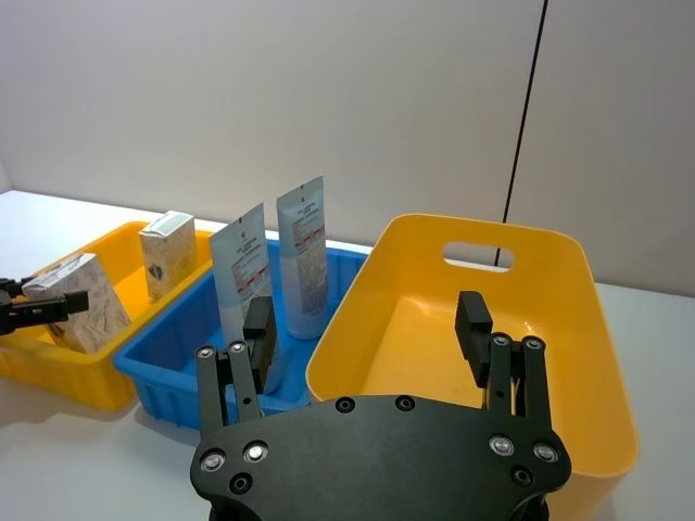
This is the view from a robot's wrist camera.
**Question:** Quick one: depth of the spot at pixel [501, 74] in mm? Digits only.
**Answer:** 509

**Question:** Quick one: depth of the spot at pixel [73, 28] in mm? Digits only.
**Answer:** 634

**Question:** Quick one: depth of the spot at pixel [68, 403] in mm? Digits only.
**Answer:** 396

